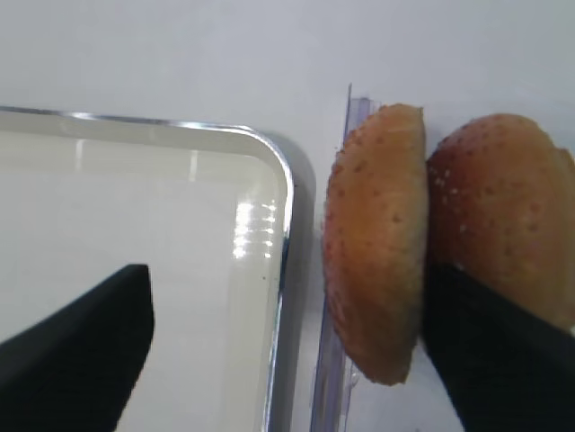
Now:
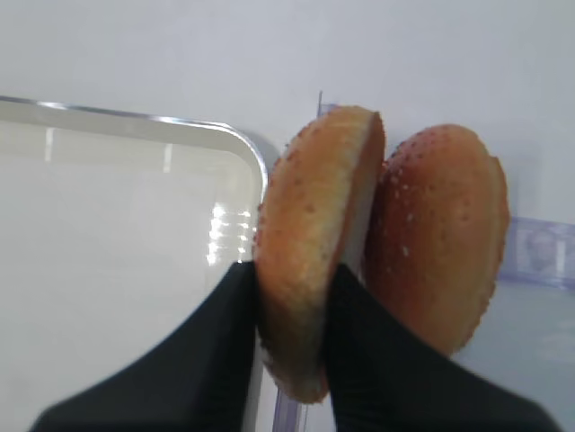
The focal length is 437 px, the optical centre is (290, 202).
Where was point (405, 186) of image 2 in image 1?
[454, 190]
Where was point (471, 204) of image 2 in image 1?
[539, 210]
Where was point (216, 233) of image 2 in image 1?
[242, 240]
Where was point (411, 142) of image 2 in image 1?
[457, 137]
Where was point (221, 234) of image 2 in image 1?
[246, 241]
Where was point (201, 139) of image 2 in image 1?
[220, 144]
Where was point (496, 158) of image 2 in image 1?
[565, 151]
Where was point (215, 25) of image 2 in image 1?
[229, 19]
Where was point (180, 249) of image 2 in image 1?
[203, 262]
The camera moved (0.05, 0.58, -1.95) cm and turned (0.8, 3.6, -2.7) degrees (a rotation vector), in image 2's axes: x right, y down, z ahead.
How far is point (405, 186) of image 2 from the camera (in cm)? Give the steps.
In image 1: (454, 190)
Lens distortion: small
Corrected for the turn = (454, 190) rotated by (-0.8, -3.6, 2.7) degrees = (424, 203)
Shift in x = 424 - 405 = 19 px
Pixels from centre = 424 - 290 = 134 px
Depth = (focal length · move right - pixels from centre · move ahead) / shift = (437 · 0.05 - 134 · (-1.95)) / 19 = (21.85 - (-261.3)) / 19 = 283.15 / 19 = 14.9 cm
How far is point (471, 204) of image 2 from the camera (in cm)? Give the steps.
In image 1: (539, 210)
Lens distortion: small
Corrected for the turn = (539, 210) rotated by (-0.8, -3.6, 2.7) degrees = (503, 226)
Shift in x = 503 - 471 = 32 px
Pixels from centre = 503 - 290 = 213 px
Depth = (focal length · move right - pixels from centre · move ahead) / shift = (437 · 0.05 - 213 · (-1.95)) / 32 = (21.85 - (-415.35)) / 32 = 437.2 / 32 = 13.7 cm
